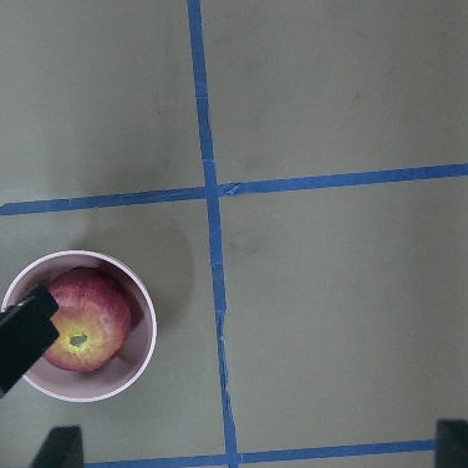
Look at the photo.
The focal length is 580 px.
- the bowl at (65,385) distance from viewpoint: 458 millimeters
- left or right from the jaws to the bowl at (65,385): left
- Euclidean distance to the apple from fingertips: 285 millimeters
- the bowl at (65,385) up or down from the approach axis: down
